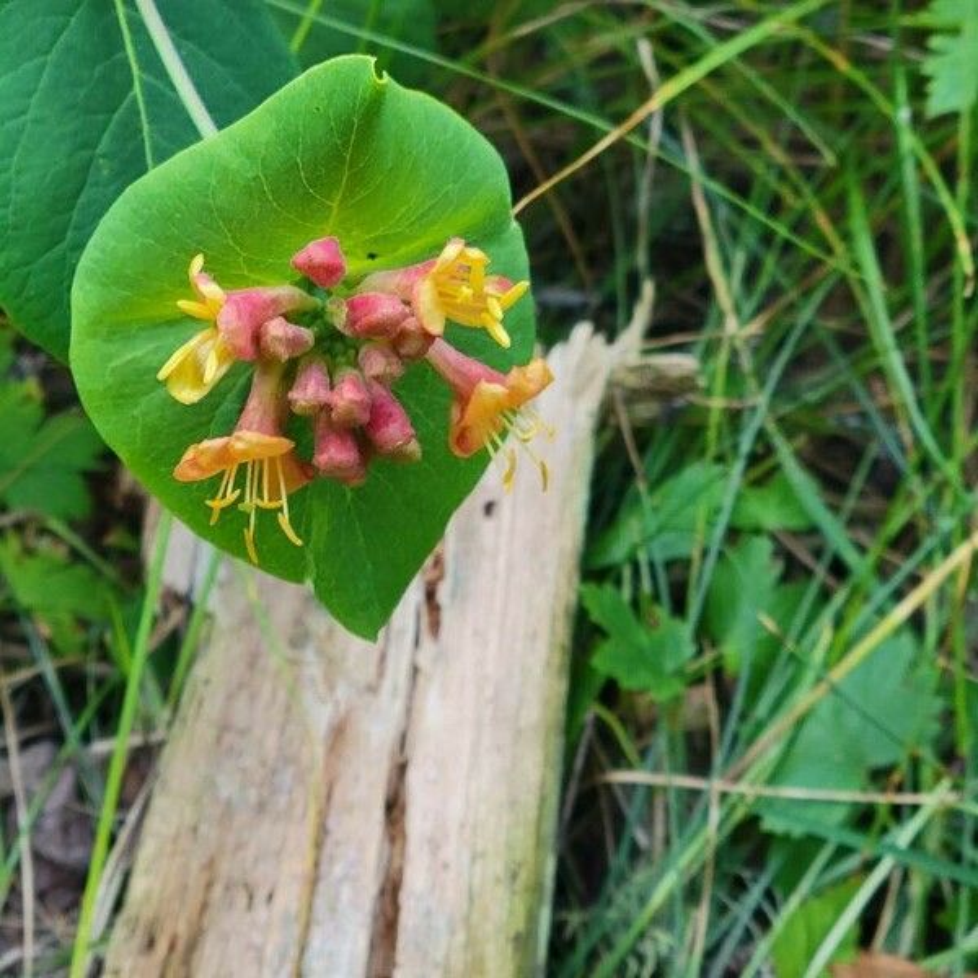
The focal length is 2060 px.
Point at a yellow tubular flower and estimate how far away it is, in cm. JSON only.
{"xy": [493, 406], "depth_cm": 32.3}
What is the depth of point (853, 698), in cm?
44.8
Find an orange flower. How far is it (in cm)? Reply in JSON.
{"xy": [251, 458], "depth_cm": 31.2}
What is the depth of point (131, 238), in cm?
32.5
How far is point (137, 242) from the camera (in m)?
0.33
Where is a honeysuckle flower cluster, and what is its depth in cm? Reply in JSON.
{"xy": [346, 375], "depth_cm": 32.7}
